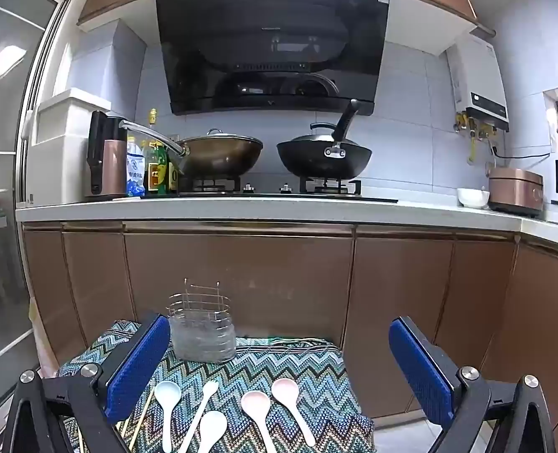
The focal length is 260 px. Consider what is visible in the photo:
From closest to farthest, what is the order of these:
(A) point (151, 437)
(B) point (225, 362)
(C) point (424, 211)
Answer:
(A) point (151, 437) → (B) point (225, 362) → (C) point (424, 211)

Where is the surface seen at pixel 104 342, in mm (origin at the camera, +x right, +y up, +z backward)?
(-433, -279, -479)

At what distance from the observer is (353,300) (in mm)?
589

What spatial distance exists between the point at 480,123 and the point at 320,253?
4.011ft

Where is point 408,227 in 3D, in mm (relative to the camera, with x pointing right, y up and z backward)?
(307, 1, -558)

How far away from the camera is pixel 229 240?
1.854 ft

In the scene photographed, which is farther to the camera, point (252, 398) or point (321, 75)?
point (321, 75)

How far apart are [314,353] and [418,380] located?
0.501 meters

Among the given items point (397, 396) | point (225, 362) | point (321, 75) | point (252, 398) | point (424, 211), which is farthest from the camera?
point (321, 75)

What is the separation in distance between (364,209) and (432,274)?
0.268 metres

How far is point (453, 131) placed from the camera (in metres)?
1.049

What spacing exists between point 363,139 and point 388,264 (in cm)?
70.7

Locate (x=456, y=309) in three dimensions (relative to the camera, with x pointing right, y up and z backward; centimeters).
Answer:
(52.2, -23.6, -59.5)

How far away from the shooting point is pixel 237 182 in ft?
2.841

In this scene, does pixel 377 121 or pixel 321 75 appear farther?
pixel 377 121

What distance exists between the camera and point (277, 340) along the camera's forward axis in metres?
0.587

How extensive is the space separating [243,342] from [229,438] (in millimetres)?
292

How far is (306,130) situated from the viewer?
1.073 meters

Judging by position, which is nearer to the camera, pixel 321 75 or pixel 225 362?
pixel 225 362

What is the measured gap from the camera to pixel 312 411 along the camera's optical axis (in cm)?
34.9

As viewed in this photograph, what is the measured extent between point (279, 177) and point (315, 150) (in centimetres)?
40.9

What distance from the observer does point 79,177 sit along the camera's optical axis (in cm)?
61.4

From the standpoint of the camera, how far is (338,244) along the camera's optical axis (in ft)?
1.856
